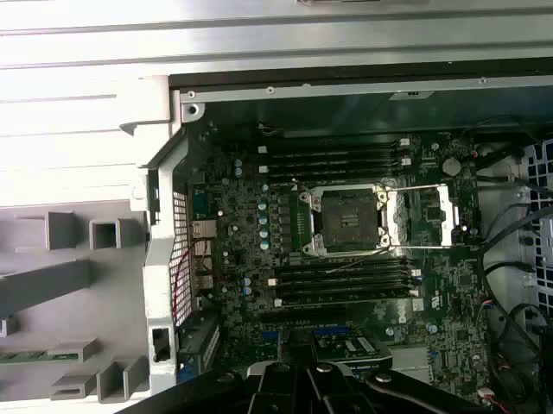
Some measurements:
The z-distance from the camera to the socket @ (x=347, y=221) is 36.2cm.
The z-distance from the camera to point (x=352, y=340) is 32.9cm.
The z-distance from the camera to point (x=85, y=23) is 38.5cm.
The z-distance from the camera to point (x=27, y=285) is 27.1cm.
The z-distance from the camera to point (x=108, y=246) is 35.6cm.
